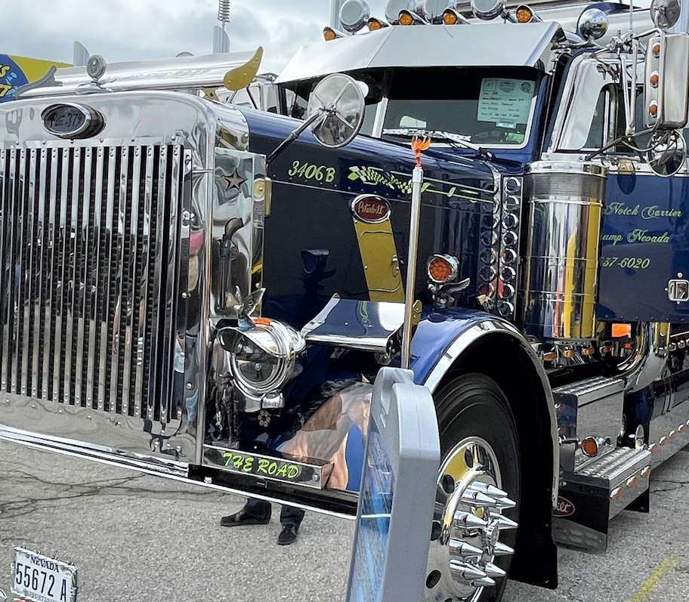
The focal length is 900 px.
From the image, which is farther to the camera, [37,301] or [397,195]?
[397,195]

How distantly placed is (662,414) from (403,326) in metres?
3.27

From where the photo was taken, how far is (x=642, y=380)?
17.3 ft

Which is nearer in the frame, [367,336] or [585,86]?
[367,336]

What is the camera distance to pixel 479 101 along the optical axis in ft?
15.2

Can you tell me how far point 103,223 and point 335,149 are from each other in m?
0.84

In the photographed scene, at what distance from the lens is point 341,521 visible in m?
2.50

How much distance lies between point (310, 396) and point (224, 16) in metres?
4.20

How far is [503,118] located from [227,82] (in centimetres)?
185

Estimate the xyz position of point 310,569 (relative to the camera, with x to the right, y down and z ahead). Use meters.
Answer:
(-0.09, 0.74, 2.51)

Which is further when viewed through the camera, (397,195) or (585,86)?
(585,86)

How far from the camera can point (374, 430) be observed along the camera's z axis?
210cm

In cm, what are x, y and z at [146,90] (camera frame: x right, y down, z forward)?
(-69, -73, 312)

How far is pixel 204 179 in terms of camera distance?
2.69 meters

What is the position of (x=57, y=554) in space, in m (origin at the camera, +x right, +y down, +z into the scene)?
(-0.92, 0.81, 2.93)

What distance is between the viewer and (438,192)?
12.5 ft

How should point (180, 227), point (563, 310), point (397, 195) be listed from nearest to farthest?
point (180, 227) < point (397, 195) < point (563, 310)

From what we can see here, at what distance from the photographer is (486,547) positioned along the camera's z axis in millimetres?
3047

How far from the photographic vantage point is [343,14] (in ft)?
17.2

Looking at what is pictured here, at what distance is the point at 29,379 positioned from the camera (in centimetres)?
306

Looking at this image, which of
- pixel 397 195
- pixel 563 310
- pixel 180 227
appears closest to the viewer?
pixel 180 227

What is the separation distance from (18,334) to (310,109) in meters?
1.25

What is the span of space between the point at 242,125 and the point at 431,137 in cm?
169
